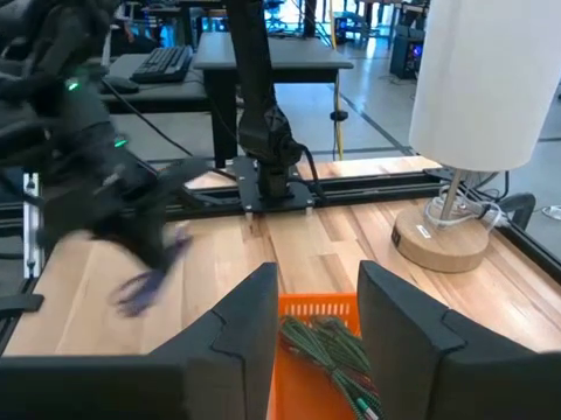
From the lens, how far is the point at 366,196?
708 mm

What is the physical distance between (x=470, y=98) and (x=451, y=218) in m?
0.224

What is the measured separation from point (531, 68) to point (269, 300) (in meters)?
0.453

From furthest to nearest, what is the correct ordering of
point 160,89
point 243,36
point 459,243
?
point 160,89 > point 459,243 > point 243,36

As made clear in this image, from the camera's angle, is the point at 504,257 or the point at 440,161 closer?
the point at 440,161

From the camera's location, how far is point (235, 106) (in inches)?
43.35

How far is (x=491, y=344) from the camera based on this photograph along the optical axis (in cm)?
6.1

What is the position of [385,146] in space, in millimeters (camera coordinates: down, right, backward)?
(-519, 852, -3081)

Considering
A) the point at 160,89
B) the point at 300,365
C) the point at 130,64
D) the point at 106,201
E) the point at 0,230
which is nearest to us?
the point at 106,201

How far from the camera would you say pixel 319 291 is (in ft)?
1.695

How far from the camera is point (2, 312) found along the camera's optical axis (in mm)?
469

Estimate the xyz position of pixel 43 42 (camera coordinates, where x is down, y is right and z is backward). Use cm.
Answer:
(-12.8, -18.1, -29.0)

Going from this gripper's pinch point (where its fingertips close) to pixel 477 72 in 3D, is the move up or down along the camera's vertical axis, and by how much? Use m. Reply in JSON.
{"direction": "up", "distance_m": 0.169}

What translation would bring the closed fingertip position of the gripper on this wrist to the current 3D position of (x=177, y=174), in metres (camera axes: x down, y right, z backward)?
(-0.051, -0.104, -0.231)

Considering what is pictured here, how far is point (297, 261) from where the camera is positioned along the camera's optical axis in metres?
0.568

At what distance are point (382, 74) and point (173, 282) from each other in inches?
203.31

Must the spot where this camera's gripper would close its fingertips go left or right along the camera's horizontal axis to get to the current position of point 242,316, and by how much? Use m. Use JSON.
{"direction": "left", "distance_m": 0.019}

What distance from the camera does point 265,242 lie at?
0.606 meters

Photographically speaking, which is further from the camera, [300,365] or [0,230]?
[0,230]

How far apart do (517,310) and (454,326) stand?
0.518 meters

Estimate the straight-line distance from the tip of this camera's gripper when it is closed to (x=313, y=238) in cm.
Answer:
51.0

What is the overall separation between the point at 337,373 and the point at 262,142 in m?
0.368

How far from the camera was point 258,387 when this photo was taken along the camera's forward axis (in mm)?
70

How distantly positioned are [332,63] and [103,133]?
91.4cm

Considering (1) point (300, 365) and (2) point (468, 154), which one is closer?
(1) point (300, 365)

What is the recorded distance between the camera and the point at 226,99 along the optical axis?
1.089 meters

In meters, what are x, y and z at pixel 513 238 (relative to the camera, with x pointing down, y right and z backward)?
(0.047, 0.383, -0.614)
